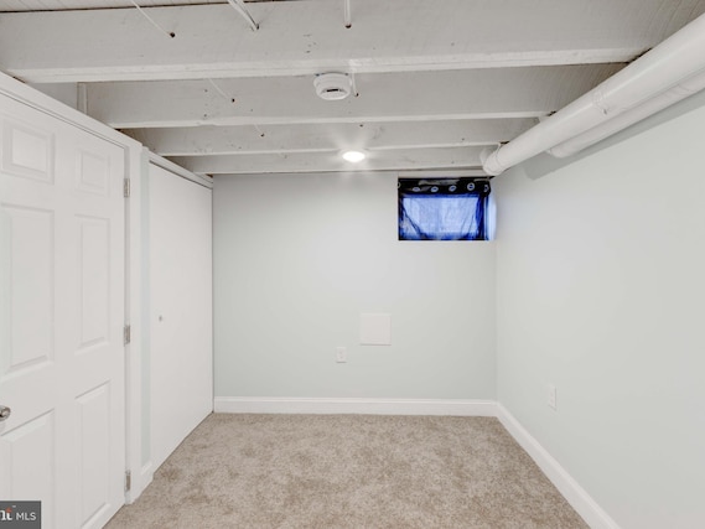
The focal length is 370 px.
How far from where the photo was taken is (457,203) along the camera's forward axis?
3.39 m

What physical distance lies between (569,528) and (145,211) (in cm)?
296

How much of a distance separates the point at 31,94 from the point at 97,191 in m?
0.49

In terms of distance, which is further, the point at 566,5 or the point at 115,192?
the point at 115,192

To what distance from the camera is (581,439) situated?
2031mm

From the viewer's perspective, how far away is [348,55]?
4.27 feet

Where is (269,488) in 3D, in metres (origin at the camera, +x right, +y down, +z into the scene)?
(-0.51, 1.37, 2.27)

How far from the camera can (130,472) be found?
2.12 meters

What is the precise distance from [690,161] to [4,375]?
8.69 feet

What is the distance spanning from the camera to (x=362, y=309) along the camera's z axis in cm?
338

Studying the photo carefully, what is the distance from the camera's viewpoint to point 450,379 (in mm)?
3341

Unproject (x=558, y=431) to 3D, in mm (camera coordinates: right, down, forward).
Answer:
(1253, 1019, 2272)

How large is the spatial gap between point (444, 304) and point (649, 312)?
6.03ft

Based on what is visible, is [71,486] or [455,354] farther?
[455,354]

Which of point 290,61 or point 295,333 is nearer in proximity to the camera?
point 290,61

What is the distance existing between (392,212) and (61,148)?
93.6 inches

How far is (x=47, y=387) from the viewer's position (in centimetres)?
156

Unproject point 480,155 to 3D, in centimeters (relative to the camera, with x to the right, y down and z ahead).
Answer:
(99, -85, 289)

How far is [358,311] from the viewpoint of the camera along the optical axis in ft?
11.1

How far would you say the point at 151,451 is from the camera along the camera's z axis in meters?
2.40

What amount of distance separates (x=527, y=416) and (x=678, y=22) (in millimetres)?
2418

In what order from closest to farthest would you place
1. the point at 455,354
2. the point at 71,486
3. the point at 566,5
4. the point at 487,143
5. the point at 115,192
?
the point at 566,5 < the point at 71,486 < the point at 115,192 < the point at 487,143 < the point at 455,354

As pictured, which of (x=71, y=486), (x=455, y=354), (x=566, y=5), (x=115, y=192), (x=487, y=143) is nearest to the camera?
(x=566, y=5)
